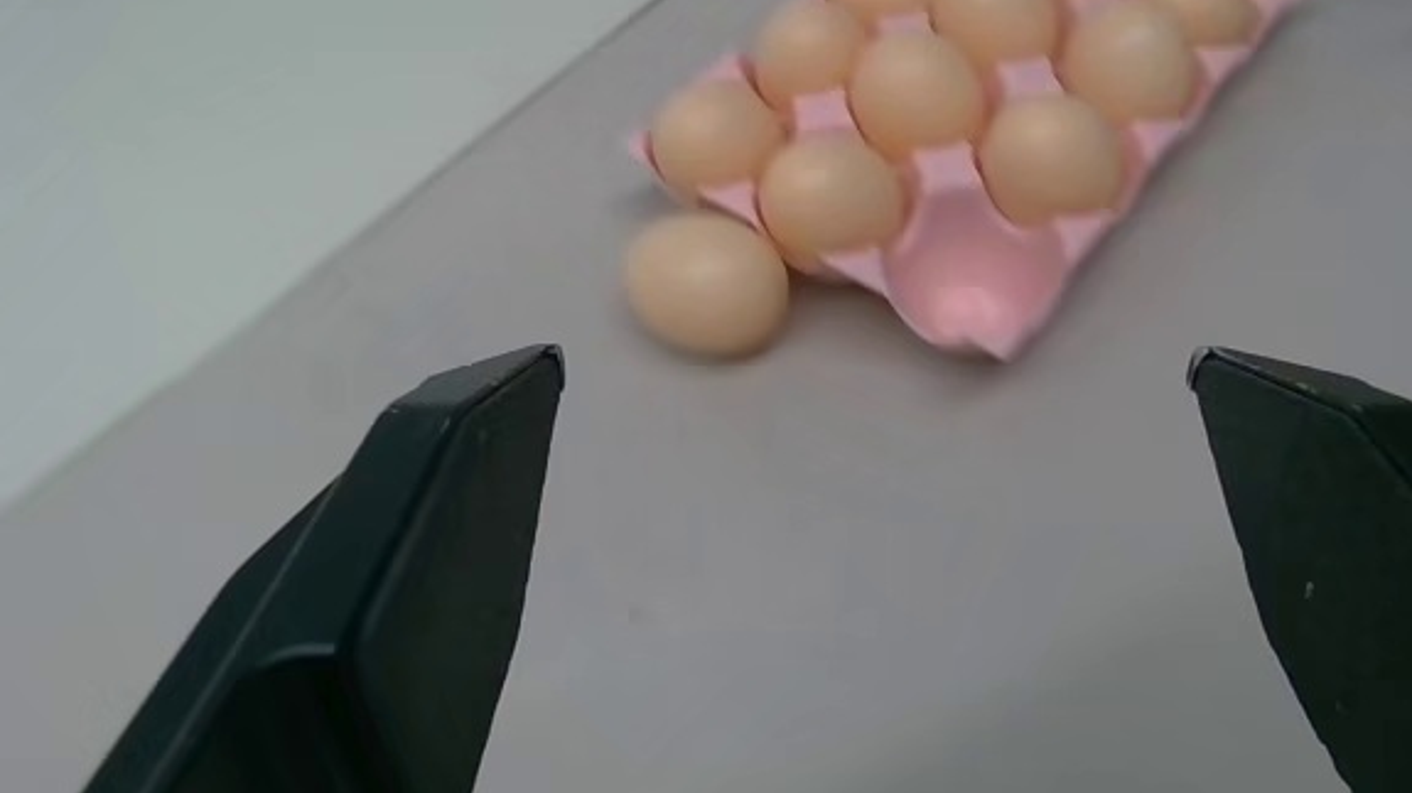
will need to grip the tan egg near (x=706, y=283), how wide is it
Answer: Roughly 4.4cm.
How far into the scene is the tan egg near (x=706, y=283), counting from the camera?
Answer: Roughly 25.5cm.
